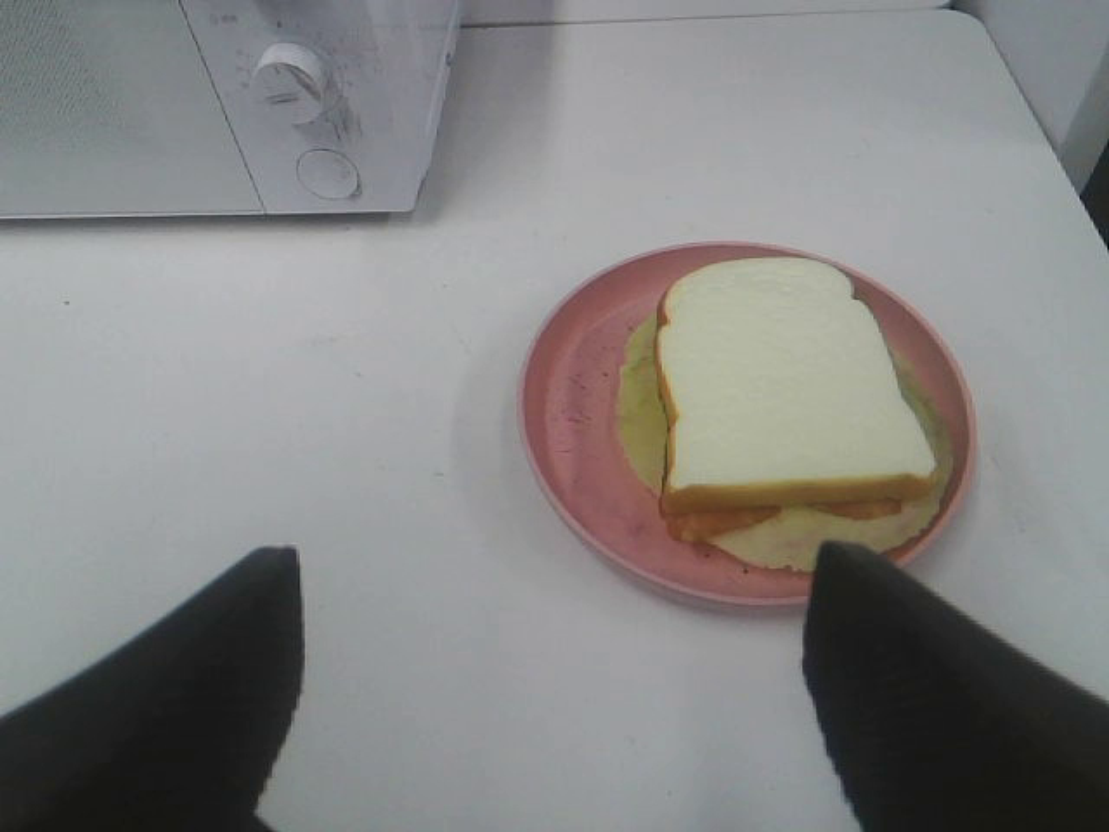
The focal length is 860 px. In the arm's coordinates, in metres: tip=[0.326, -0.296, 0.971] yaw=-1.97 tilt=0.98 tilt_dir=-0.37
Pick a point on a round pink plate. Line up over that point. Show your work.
Round pink plate: pixel (572, 418)
Spot straight below the gripper: below the image
Offset right in the image ≈ 0.005 m
Offset up in the image ≈ 0.189 m
Image right, in the arm's axes = (cos(yaw), sin(yaw)) = (cos(-1.97), sin(-1.97)) = (-0.389, -0.921)
Image up, in the arm's axes = (-sin(yaw), cos(yaw)) = (0.921, -0.389)
Move = offset right · image right + offset up · image up = 0.005 · (-0.389, -0.921) + 0.189 · (0.921, -0.389) = (0.172, -0.078) m
Goal = tip + move = (0.326, -0.296) + (0.172, -0.078) = (0.498, -0.374) m
Length of the move = √(0.172² + (-0.078)²) = 0.189 m
Lined up before moving (within 0.02 m)? 0.189 ≥ 0.02, so no
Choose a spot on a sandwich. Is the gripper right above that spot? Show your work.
Sandwich: pixel (780, 382)
Spot straight below the gripper: below the image
Offset right in the image ≈ 0.096 m
Offset up in the image ≈ 0.174 m
Image right, in the arm's axes = (cos(yaw), sin(yaw)) = (cos(-1.97), sin(-1.97)) = (-0.389, -0.921)
Image up, in the arm's axes = (-sin(yaw), cos(yaw)) = (0.921, -0.389)
Move = offset right · image right + offset up · image up = 0.096 · (-0.389, -0.921) + 0.174 · (0.921, -0.389) = (0.123, -0.156) m
Goal = tip + move = (0.326, -0.296) + (0.123, -0.156) = (0.449, -0.452) m
Length of the move = √(0.123² + (-0.156)²) = 0.199 m
Lined up (within 0.02 m)? 0.199 ≥ 0.02, so no
